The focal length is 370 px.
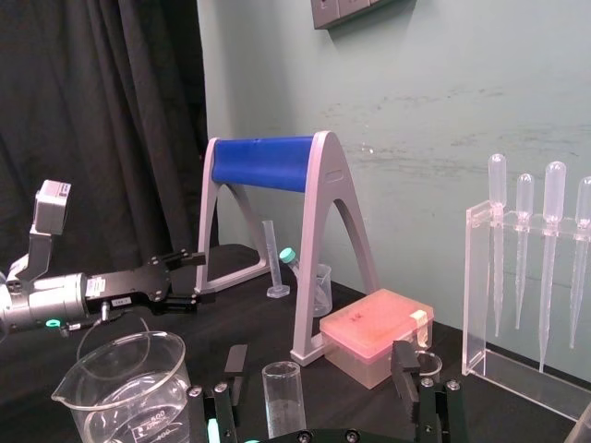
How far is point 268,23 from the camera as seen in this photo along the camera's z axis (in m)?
1.02

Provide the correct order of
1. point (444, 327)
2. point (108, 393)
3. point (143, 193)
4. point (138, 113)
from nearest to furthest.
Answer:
point (108, 393)
point (444, 327)
point (138, 113)
point (143, 193)

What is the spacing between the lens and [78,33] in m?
1.03

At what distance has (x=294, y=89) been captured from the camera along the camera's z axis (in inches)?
39.74

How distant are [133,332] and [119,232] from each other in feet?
2.32

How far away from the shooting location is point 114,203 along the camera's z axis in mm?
1158

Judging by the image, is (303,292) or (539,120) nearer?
(303,292)

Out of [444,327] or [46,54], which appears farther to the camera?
[46,54]

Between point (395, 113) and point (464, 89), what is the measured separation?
6.14 inches

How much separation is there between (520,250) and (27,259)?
0.50m

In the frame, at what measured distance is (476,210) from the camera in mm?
357

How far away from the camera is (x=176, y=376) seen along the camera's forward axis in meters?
0.28

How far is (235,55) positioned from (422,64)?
2.332 ft

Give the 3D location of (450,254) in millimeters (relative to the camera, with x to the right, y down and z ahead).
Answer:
(319, 57, 765)

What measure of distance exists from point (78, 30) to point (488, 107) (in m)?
1.10

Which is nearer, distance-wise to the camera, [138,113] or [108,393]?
[108,393]

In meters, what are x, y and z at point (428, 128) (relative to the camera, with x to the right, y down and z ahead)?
(0.260, -0.198, 0.725)

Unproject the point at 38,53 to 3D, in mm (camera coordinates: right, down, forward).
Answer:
(-748, -498, 1034)

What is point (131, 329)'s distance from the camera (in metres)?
0.58

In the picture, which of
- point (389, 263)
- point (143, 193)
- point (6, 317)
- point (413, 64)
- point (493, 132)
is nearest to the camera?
point (6, 317)

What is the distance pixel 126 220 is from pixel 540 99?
1.13 m

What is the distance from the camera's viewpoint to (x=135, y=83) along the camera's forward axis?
91.4 centimetres

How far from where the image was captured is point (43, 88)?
41.59 inches
